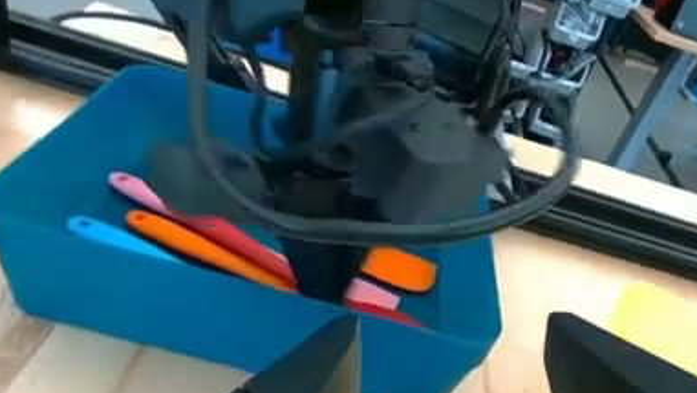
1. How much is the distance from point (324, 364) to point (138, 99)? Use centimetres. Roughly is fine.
38cm
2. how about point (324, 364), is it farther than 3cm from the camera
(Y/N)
Y
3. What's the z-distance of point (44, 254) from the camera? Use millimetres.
274mm
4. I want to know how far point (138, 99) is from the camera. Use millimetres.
422mm
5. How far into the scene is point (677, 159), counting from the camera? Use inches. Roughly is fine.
120in
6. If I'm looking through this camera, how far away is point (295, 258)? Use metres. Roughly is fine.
0.31m
